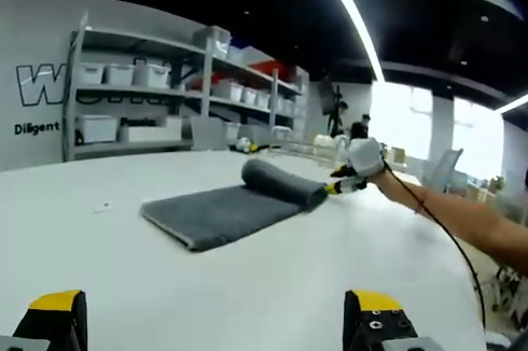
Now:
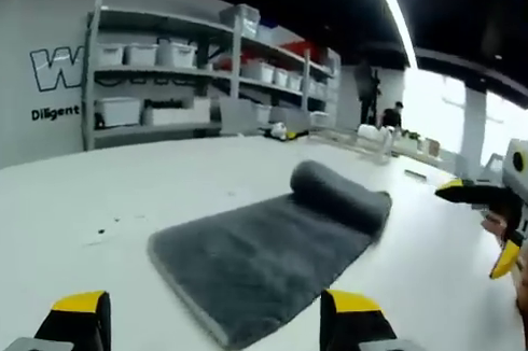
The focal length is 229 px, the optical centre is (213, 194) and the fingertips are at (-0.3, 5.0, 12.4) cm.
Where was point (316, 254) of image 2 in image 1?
[256, 213]
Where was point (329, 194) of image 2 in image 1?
[268, 178]
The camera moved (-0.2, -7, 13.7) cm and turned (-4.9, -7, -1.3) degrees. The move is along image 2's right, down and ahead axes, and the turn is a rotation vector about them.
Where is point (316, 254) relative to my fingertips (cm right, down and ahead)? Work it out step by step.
Match in image 1: (256, 213)
Lens distortion: too large to triangulate
Depth ~ 22.9 cm
Right of the camera ~ 11.3 cm
Down from the camera ~ 6.6 cm
Offset = (right, down, depth) - fingertips = (11.3, 6.6, 22.9) - (-0.3, 5.0, 12.4) = (11.6, 1.6, 10.5) cm
Between the fingers? no
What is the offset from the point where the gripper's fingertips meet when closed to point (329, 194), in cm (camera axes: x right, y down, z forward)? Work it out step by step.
Match in image 1: (268, 178)
Lens distortion: noticeable, but triangulation still works here
Corrected for the turn = (268, 178) rotated by (4.9, 7, 1.3) degrees = (300, 159)
Parallax in y = 159 - 194 = -35 px
Pixels from centre = 159 - 194 = -35 px
Depth = (focal length * move down - pixels from centre * move ahead) / parallax = (229 * (-7) - (-35) * 13.7) / (-35) = (-1603 - (-479.5)) / (-35) = -1123.5 / (-35) = 32.1 cm
Right of the camera ~ 17.8 cm
Down from the camera ~ 0.0 cm
Offset = (right, down, depth) - fingertips = (17.8, 0.0, 32.1) - (-0.3, 5.0, 12.4) = (18.1, -5.0, 19.7) cm
Between the fingers? no
